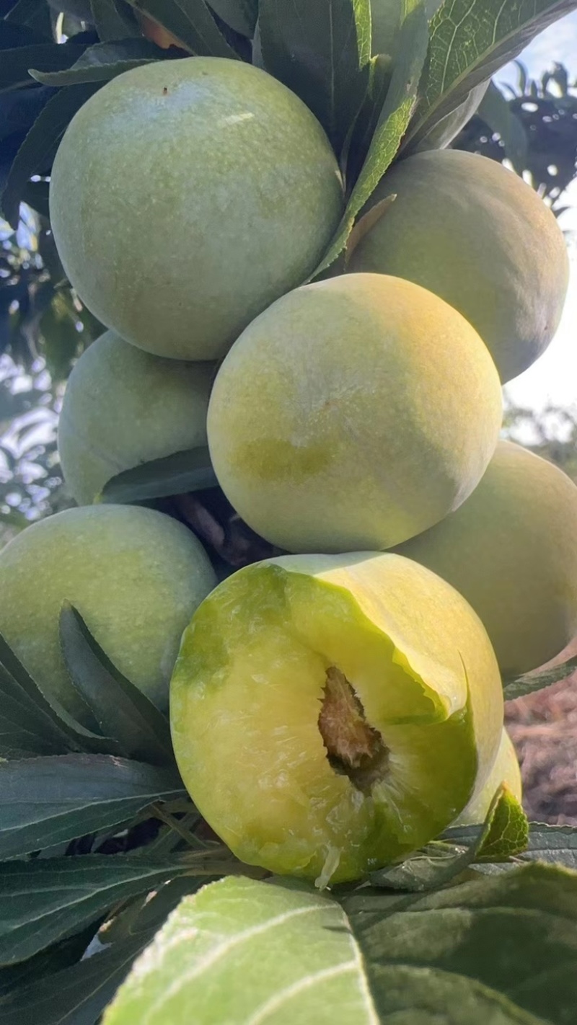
Input: I'm about to grab the yellow-green plum near 333,713. How wide is it?
1: 115 millimetres
2: 47 millimetres
3: 74 millimetres
Output: 2
Input: What's the camera's distance to the yellow-green plum near 333,713?
1: 231 millimetres
2: 154 millimetres
Output: 2
Input: How far is the green leaf near 114,696 away from the yellow-green plum near 333,713?
1: 39 millimetres
2: 196 millimetres
3: 115 millimetres
4: 67 millimetres
Output: 1
